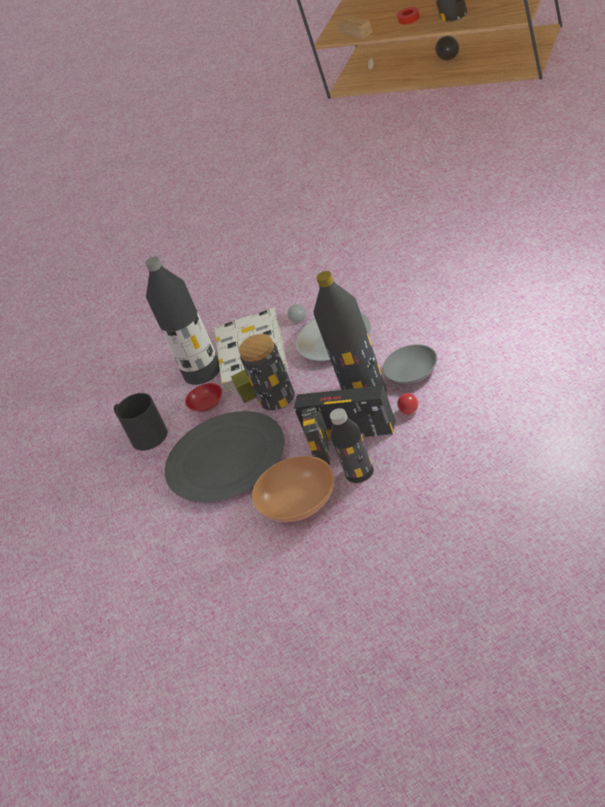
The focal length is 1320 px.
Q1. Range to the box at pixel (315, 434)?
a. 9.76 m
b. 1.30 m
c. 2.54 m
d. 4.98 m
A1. c. 2.54 m

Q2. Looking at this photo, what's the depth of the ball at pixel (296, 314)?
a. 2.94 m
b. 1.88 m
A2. a. 2.94 m

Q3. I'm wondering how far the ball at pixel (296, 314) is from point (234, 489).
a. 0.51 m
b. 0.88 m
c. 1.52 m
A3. a. 0.51 m

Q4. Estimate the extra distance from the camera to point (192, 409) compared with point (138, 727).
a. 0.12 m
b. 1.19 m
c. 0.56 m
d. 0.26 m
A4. c. 0.56 m

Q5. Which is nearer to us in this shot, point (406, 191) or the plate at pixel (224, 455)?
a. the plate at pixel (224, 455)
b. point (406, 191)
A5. a. the plate at pixel (224, 455)

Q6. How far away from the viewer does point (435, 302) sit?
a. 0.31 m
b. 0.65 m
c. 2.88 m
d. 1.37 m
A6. c. 2.88 m

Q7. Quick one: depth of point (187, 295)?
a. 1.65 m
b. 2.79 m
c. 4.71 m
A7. b. 2.79 m

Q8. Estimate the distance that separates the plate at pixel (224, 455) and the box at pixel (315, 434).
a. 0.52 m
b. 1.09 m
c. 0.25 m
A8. c. 0.25 m

